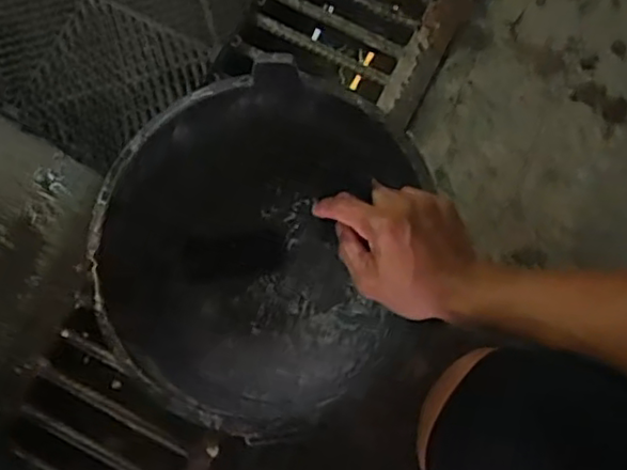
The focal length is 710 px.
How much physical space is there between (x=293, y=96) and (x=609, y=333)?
351mm

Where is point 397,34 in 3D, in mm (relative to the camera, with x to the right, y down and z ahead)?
(114, -271, 959)

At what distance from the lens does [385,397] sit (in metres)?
0.808

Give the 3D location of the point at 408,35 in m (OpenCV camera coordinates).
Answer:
(0.129, -0.271, 0.963)

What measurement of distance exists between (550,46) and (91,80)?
603 millimetres

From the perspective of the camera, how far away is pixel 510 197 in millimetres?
873

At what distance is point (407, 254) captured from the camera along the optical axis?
0.541 m

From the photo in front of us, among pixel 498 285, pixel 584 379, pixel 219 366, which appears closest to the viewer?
pixel 584 379

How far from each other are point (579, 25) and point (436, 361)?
1.643 ft

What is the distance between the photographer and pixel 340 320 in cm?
76.0

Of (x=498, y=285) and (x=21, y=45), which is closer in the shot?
(x=498, y=285)

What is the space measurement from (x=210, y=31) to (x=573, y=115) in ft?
1.576

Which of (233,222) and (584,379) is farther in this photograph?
(233,222)

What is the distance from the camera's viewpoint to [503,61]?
93.8 cm

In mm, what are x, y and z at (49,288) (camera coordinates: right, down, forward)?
(-321, 66, 861)

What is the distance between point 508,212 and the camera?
87.2cm

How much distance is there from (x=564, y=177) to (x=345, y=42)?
1.120 feet

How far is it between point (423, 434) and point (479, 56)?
0.628m

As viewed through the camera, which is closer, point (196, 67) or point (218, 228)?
point (218, 228)

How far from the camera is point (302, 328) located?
2.503 feet

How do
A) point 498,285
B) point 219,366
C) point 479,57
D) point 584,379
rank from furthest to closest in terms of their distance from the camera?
point 479,57 > point 219,366 > point 498,285 > point 584,379

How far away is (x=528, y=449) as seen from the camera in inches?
17.71

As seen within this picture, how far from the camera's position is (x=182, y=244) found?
77.8cm
